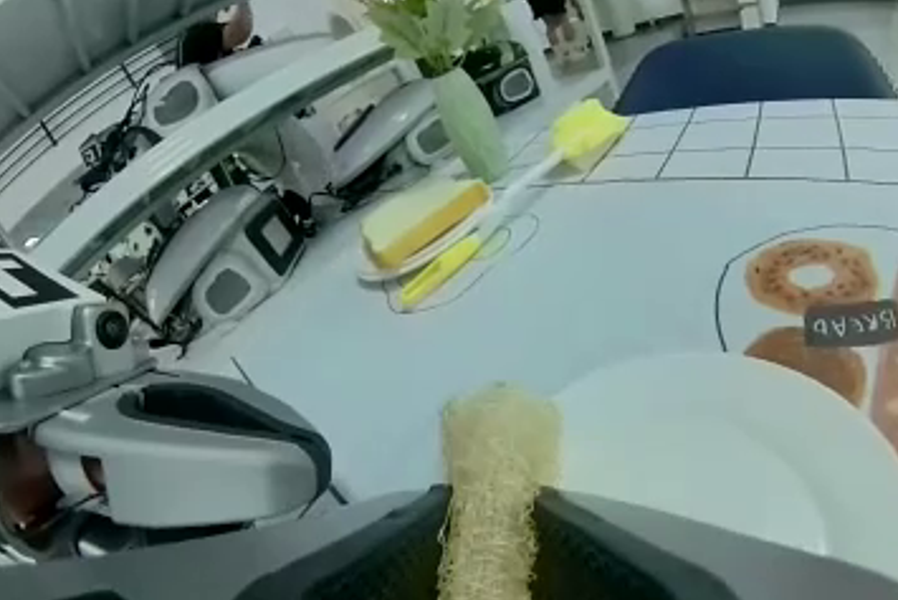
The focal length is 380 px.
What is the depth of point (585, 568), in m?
0.072
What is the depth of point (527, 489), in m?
0.097
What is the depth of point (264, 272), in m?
0.775
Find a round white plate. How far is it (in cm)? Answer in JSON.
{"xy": [727, 441], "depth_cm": 12.0}
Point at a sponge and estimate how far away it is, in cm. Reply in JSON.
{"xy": [418, 216], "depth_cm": 31.9}
